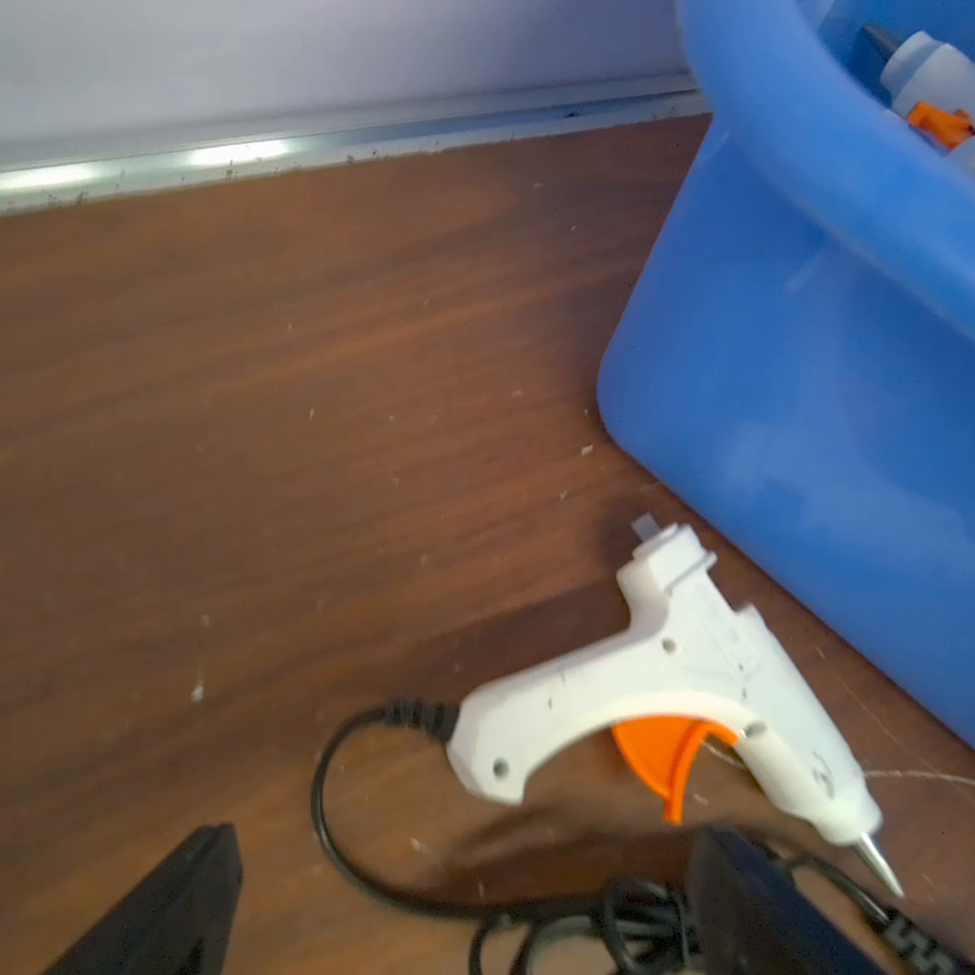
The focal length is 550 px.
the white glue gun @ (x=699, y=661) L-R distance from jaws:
right 3 inches
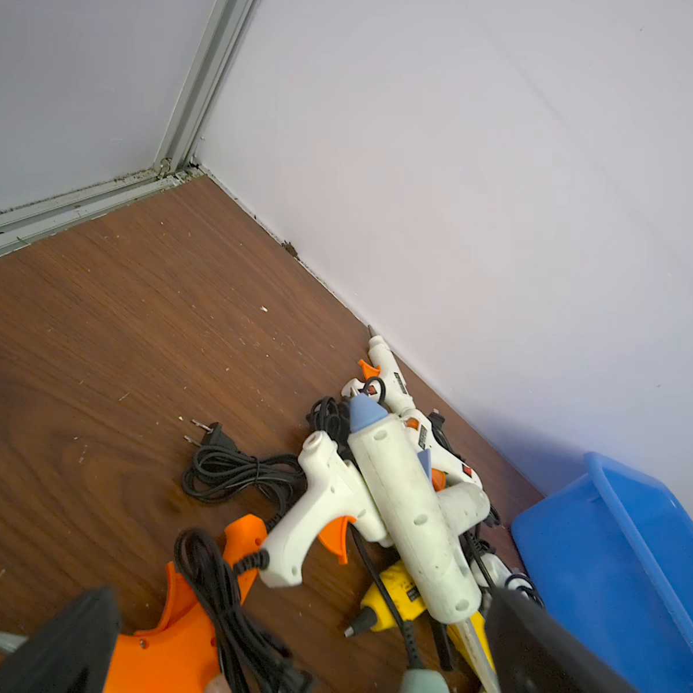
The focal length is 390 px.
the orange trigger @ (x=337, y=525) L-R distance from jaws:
right 1 inch
